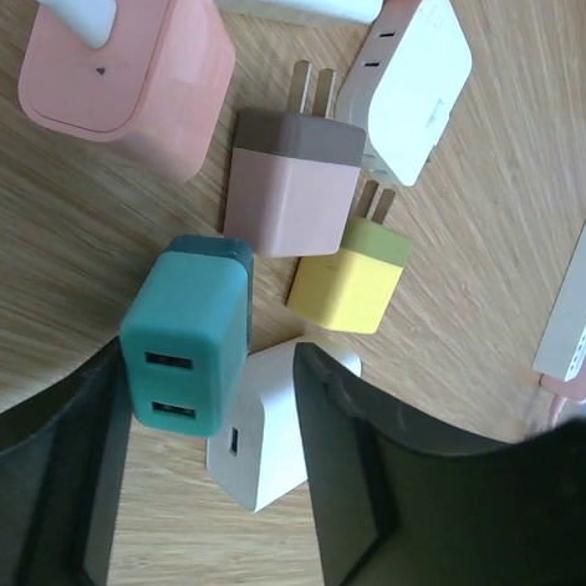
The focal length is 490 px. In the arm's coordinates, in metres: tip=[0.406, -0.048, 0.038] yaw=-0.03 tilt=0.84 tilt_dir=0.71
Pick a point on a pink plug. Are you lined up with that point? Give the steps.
Pink plug: pixel (128, 69)
Where the gripper would land if it went straight down: (214, 349)
Error right in the picture ≈ -0.033 m
Error up in the picture ≈ 0.076 m
Picture right, in the arm's axes = (cos(yaw), sin(yaw)) = (cos(-0.03), sin(-0.03)) = (1.000, -0.030)
Picture up, in the arm's axes = (-sin(yaw), cos(yaw)) = (0.030, 1.000)
Move = error right × picture right + error up × picture up = -0.033 × (1.000, -0.030) + 0.076 × (0.030, 1.000) = (-0.031, 0.077) m
Target = tip + move = (0.406, -0.048) + (-0.031, 0.077) = (0.375, 0.029) m
Length of the move = √((-0.031)² + 0.077²) = 0.083 m
Lined up (within 0.02 m)? 0.083 ≥ 0.02, so no
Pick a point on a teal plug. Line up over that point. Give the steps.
Teal plug: pixel (183, 331)
Where the gripper would land if it went straight down: (214, 349)
Error right in the picture ≈ -0.029 m
Error up in the picture ≈ 0.022 m
Picture right, in the arm's axes = (cos(yaw), sin(yaw)) = (cos(-0.03), sin(-0.03)) = (1.000, -0.030)
Picture up, in the arm's axes = (-sin(yaw), cos(yaw)) = (0.030, 1.000)
Move = error right × picture right + error up × picture up = -0.029 × (1.000, -0.030) + 0.022 × (0.030, 1.000) = (-0.028, 0.023) m
Target = tip + move = (0.406, -0.048) + (-0.028, 0.023) = (0.378, -0.025) m
Length of the move = √((-0.028)² + 0.023²) = 0.036 m
Already lined up (within 0.02 m)? 0.036 ≥ 0.02, so no
